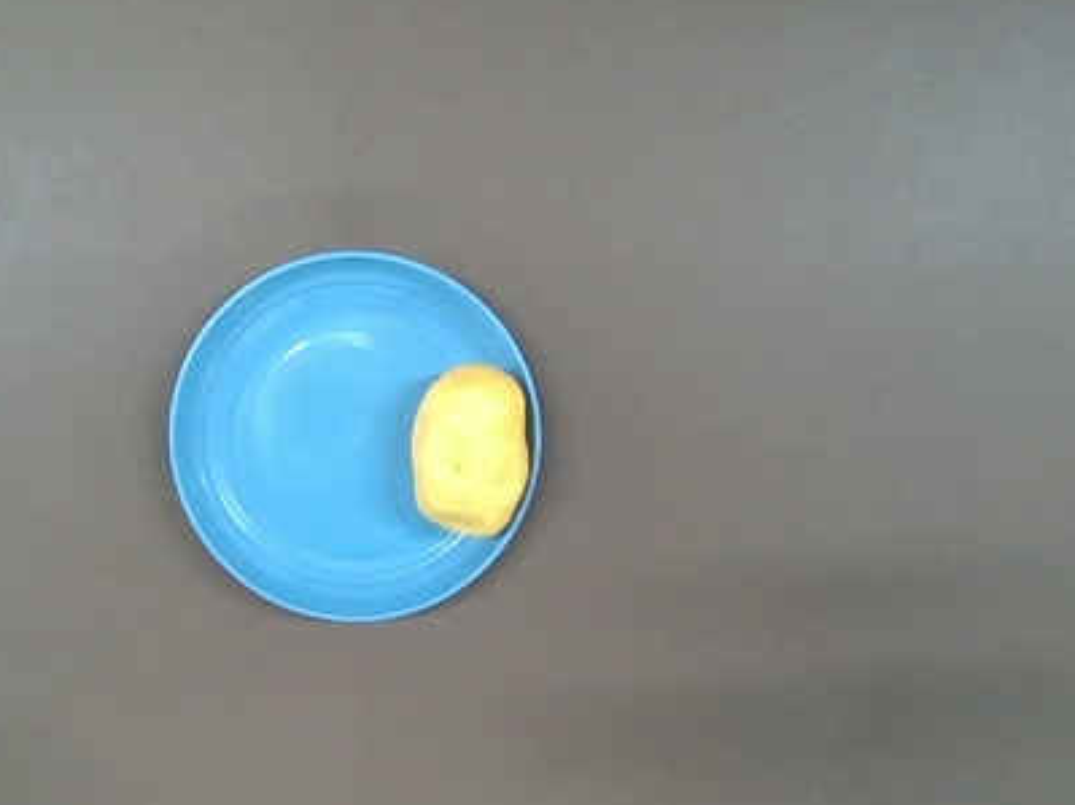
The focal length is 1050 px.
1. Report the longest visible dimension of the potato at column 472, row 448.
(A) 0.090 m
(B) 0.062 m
(A) 0.090 m
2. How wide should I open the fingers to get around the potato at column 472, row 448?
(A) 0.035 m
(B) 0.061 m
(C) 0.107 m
(B) 0.061 m
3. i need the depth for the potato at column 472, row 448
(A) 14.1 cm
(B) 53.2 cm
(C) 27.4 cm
(B) 53.2 cm
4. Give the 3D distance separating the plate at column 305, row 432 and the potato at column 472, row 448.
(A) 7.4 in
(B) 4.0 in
(B) 4.0 in
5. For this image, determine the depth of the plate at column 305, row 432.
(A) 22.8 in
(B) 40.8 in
(A) 22.8 in
